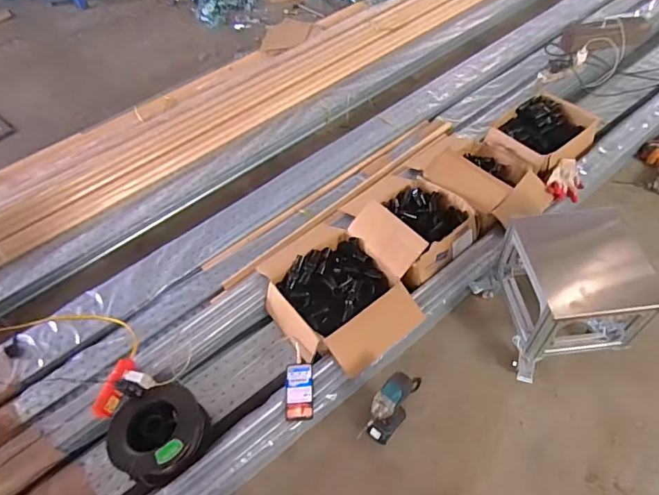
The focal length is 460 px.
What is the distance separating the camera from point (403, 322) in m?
1.349

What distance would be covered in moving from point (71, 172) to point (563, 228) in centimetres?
204.6

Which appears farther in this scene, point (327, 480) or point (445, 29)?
point (445, 29)

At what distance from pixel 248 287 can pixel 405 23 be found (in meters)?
1.779

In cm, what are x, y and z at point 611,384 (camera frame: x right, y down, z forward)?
(81.9, 39.7, 133.2)

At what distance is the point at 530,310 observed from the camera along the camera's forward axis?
4.606 ft

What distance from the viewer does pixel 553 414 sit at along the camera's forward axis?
1338 mm

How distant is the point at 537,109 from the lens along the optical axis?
185.8cm

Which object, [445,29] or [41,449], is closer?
[41,449]

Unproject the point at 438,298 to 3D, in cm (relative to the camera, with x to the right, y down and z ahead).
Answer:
(34.6, 16.0, 146.1)

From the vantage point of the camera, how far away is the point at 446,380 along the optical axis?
1.442 metres

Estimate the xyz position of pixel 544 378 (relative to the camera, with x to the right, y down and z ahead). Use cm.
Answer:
(64.9, 39.4, 138.6)

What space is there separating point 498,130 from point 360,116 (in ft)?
2.226

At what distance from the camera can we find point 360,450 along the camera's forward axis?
1320 millimetres

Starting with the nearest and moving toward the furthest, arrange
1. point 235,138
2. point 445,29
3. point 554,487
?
point 554,487 < point 235,138 < point 445,29

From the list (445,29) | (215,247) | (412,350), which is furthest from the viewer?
(445,29)

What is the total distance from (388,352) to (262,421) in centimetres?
40.6

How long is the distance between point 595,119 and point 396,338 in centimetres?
124.4

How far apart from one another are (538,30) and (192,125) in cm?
179.9

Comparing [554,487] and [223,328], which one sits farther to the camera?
[223,328]

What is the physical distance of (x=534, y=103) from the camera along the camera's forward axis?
1.888 metres

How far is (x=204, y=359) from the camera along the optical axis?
57.10 inches

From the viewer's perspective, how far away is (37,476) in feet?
4.064
